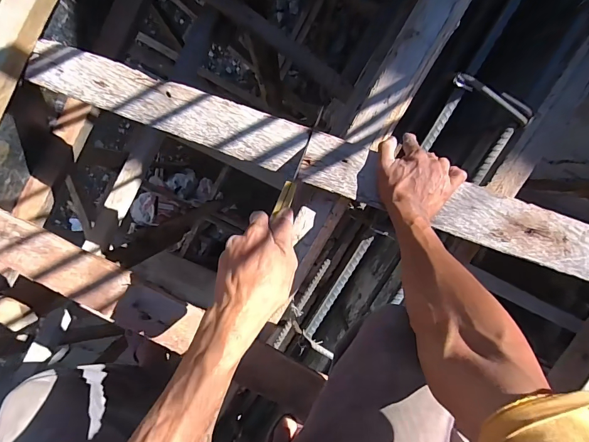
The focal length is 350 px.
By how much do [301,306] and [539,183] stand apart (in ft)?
2.728

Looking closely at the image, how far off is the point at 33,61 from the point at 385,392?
0.662 m

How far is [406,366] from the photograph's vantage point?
333 millimetres

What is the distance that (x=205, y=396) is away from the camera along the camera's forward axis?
278mm

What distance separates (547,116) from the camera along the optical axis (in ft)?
1.838

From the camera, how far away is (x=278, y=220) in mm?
370

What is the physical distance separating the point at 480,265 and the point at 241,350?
8.734 feet

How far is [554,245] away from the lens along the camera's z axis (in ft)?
1.604

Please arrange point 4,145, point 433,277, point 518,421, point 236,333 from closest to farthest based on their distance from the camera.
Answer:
point 518,421
point 236,333
point 433,277
point 4,145

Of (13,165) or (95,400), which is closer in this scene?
(95,400)

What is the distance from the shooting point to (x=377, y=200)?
502mm

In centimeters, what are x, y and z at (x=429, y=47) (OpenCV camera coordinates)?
(20.3, -26.1, 53.2)

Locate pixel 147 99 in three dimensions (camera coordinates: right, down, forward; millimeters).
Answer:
(-219, -181, 525)

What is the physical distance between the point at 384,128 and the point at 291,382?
16.36 inches

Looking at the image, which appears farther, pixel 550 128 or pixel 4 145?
pixel 4 145

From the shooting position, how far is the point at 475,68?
52.3cm

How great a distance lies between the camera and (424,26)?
1.707 ft

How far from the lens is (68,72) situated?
1.752 feet

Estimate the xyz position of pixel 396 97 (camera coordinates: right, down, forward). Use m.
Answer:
(0.155, -0.188, 0.538)

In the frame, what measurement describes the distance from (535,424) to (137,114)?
562mm

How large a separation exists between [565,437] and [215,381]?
0.228m

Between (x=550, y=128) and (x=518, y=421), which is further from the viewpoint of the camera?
(x=550, y=128)

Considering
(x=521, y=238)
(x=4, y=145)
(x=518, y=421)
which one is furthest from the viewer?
(x=4, y=145)
